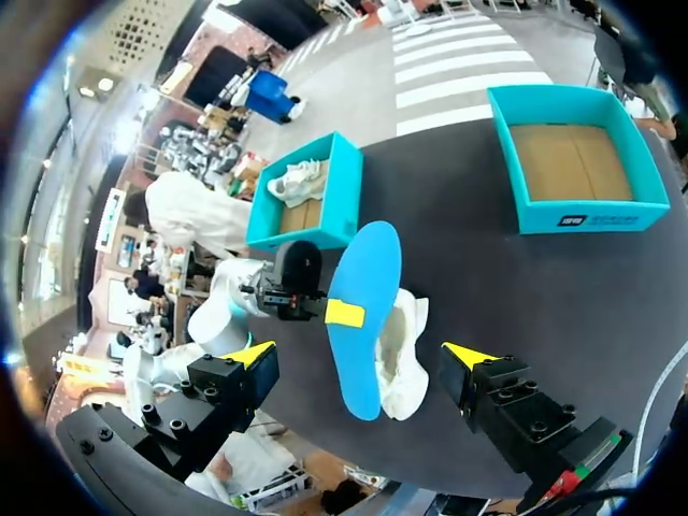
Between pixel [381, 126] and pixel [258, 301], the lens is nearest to pixel [258, 301].
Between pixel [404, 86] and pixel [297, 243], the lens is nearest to pixel [297, 243].
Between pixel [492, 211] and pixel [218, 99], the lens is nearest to pixel [492, 211].
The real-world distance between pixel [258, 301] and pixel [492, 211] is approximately 48.5 cm.
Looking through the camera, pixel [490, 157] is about 43.1 cm away.
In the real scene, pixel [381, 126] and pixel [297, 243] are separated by 181.4 cm, point to point.
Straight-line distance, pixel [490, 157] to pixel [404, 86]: 185.9 cm.
